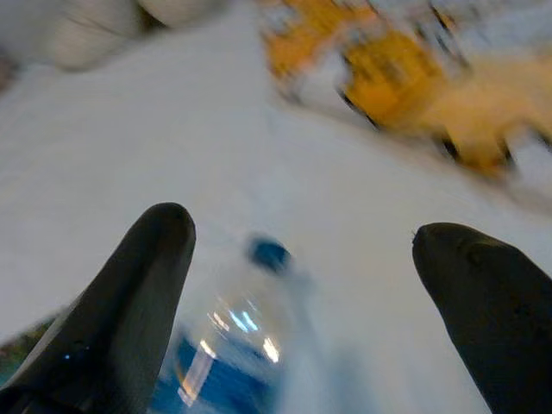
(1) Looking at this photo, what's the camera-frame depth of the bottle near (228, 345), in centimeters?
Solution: 18.6 cm
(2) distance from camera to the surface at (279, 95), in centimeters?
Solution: 47.6 cm
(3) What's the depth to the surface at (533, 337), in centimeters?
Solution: 6.2 cm
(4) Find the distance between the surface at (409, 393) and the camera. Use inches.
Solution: 7.4 in
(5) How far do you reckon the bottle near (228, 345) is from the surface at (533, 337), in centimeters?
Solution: 15.1 cm
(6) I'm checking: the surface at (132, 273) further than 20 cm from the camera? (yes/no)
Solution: no
